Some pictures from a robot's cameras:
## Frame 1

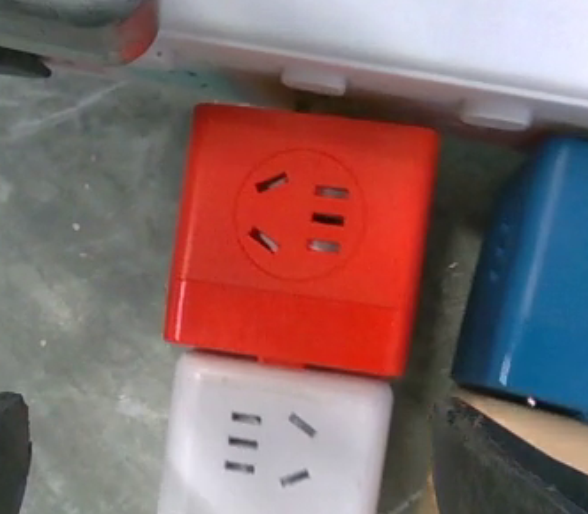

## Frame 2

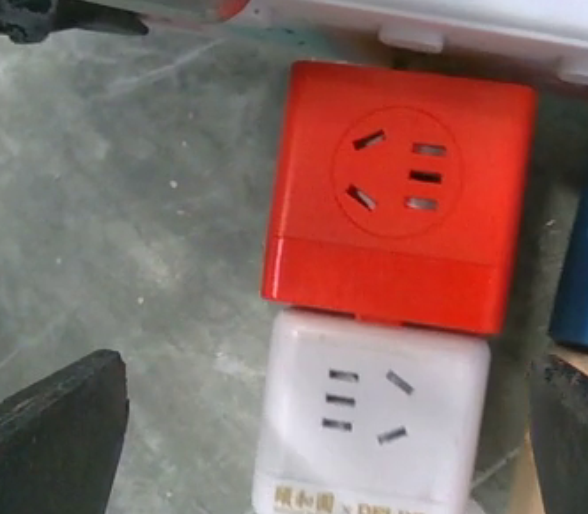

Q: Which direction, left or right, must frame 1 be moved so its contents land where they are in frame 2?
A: right
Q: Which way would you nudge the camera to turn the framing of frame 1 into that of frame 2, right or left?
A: left
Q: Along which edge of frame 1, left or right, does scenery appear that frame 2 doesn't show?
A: right
